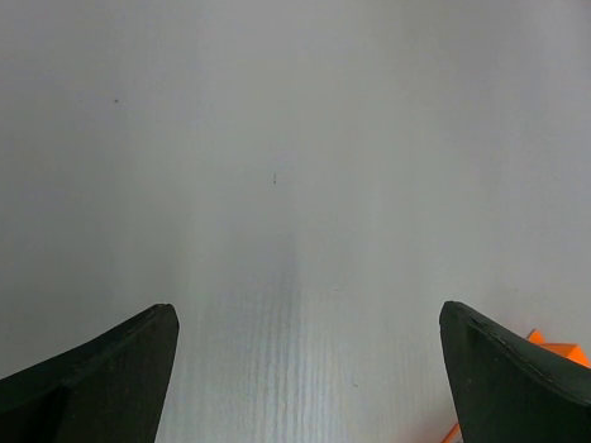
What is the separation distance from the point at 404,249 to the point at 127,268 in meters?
0.15

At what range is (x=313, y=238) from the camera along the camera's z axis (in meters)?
0.27

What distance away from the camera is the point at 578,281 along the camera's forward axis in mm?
344

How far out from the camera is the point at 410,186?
0.981 ft

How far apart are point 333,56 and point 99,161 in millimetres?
147

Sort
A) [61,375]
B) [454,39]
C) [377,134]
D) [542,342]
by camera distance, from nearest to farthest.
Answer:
[61,375] → [377,134] → [542,342] → [454,39]

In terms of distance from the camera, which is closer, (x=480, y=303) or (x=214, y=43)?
(x=214, y=43)

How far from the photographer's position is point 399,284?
28.1 cm

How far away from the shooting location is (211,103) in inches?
10.14

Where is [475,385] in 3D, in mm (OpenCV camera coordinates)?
(43, 39, 114)

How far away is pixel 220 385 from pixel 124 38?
17.3cm

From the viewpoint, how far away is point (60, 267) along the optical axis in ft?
0.70

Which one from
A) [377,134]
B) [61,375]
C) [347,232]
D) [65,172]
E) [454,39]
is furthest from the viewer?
[454,39]

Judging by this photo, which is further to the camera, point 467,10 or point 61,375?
point 467,10

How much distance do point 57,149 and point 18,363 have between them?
0.09m

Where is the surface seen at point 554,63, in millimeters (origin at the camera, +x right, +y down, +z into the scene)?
(199, -121, 381)

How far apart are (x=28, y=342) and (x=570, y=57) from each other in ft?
1.37

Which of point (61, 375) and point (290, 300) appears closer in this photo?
point (61, 375)

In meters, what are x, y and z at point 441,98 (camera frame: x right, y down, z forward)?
(0.095, -0.080, 0.324)

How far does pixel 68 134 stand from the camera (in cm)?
22.6

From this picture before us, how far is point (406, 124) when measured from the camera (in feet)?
1.01

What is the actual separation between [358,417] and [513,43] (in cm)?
28.8

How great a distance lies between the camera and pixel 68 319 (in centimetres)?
20.9
